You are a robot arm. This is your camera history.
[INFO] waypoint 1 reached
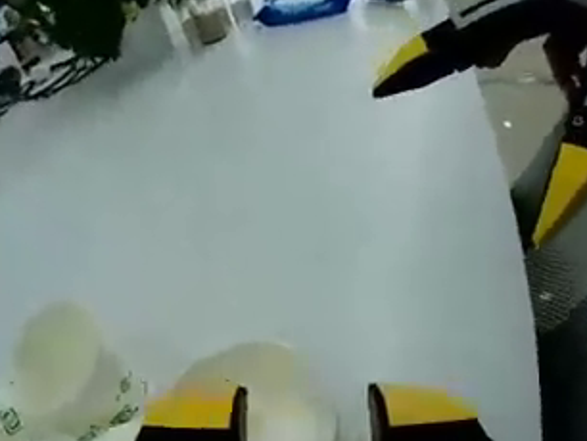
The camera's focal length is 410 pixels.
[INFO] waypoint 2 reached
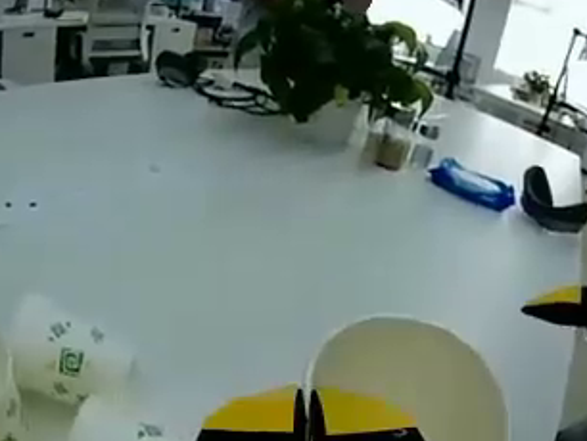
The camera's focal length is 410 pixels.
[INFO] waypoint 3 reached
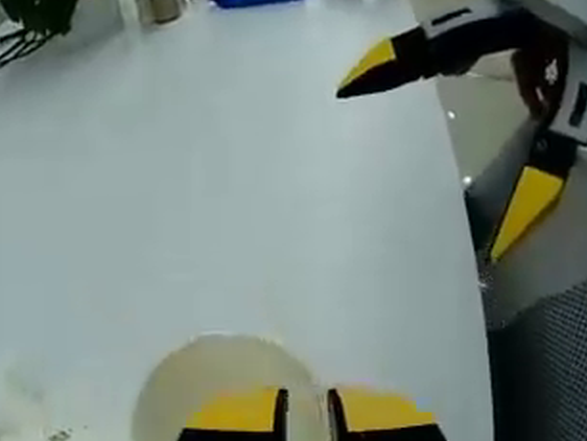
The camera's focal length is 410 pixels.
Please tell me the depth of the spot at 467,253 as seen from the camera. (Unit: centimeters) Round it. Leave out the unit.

28

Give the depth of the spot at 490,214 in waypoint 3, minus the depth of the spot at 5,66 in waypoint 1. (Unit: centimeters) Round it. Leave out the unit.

-198

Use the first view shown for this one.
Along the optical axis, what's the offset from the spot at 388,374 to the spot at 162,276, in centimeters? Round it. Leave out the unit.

9

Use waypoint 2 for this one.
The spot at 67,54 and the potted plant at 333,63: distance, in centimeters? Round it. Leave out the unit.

250

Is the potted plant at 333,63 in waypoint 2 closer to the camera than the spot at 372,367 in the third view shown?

no

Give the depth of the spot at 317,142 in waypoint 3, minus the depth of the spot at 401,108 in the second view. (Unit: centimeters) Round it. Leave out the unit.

-36

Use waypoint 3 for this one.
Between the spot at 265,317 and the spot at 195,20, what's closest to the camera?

spot at 265,317

